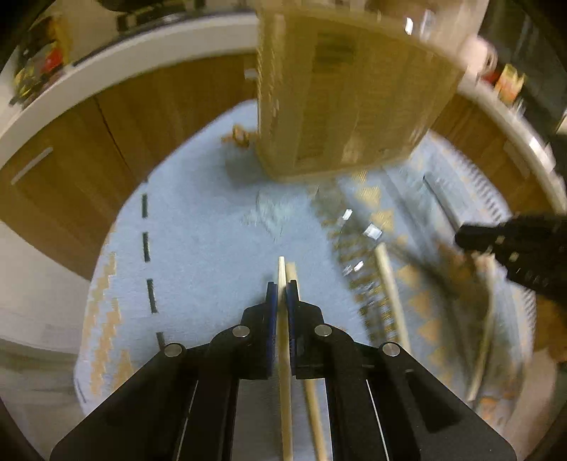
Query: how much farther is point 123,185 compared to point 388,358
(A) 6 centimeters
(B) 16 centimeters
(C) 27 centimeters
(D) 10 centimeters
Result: C
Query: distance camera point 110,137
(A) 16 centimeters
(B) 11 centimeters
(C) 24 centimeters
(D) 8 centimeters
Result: C
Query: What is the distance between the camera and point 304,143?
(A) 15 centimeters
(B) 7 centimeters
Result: A
